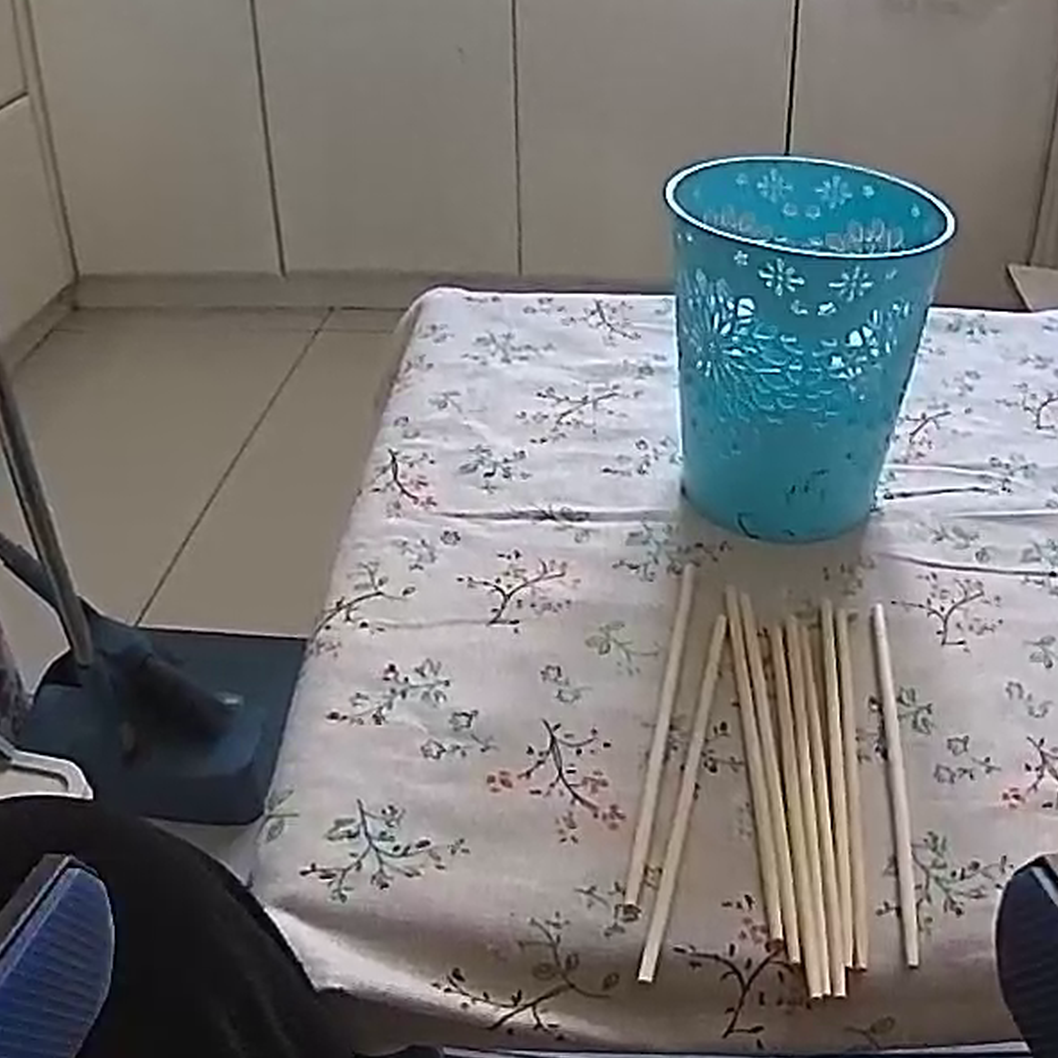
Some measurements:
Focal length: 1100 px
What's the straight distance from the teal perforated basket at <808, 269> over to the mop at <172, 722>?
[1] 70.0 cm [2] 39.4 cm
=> [1]
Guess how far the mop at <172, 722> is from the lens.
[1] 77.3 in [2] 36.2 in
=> [2]
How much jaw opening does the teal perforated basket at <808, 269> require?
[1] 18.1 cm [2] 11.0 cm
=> [2]
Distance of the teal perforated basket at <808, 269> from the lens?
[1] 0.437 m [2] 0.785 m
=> [1]
